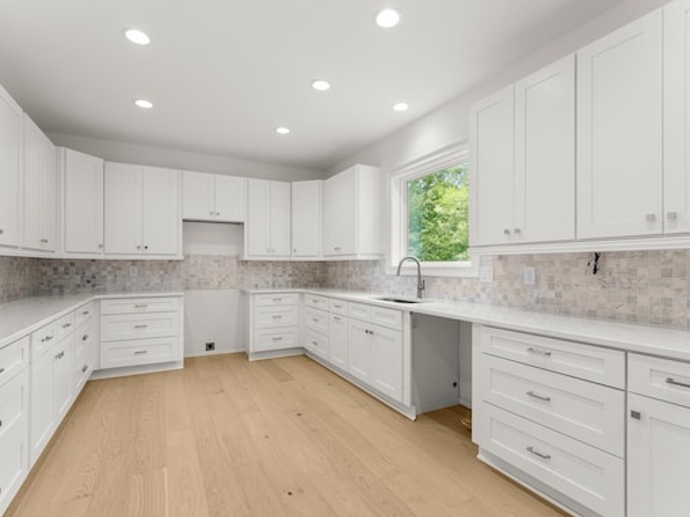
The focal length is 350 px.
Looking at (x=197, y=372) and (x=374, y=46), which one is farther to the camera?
(x=197, y=372)

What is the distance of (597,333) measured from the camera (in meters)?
1.57

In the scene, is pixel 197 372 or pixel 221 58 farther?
pixel 197 372

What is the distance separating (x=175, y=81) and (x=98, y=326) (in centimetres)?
250

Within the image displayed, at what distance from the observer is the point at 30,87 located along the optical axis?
283 cm

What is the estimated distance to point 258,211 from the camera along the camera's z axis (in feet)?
15.1

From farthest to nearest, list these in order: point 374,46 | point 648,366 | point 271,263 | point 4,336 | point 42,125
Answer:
point 271,263, point 42,125, point 374,46, point 4,336, point 648,366

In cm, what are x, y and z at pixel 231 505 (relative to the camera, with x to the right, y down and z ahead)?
(-56, 122, 170)

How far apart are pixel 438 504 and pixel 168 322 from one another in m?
3.25

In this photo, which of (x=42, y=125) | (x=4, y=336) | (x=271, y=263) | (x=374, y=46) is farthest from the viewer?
(x=271, y=263)

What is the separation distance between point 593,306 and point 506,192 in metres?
0.84

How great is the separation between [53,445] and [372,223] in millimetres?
3215

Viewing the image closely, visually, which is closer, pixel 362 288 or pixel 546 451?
pixel 546 451

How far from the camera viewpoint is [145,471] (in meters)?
1.97

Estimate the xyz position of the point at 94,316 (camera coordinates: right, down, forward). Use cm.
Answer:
(-245, 57, 345)

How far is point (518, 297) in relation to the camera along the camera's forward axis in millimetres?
2484

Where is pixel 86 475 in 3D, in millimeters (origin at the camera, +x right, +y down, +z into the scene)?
(-1427, 1202, 1921)

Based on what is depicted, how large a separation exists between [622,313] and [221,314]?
4.18m

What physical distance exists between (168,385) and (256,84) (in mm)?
2859

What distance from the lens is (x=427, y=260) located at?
3455mm

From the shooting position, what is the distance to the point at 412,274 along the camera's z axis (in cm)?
351

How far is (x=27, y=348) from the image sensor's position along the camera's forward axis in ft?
6.11

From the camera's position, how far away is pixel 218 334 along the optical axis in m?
4.61
